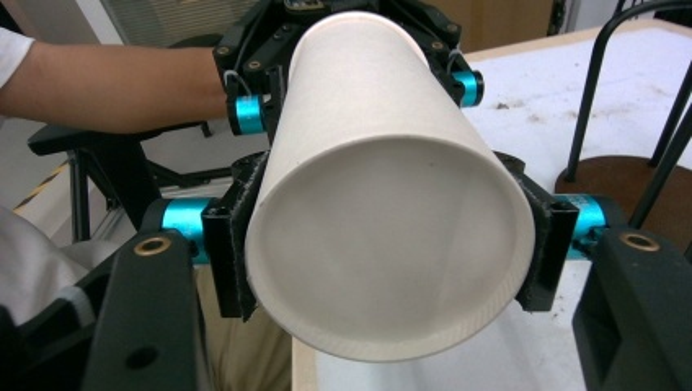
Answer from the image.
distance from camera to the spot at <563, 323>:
20.2cm
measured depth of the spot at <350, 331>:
8.5cm
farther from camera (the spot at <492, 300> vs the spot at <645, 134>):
the spot at <645, 134>
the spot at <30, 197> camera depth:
144.4cm
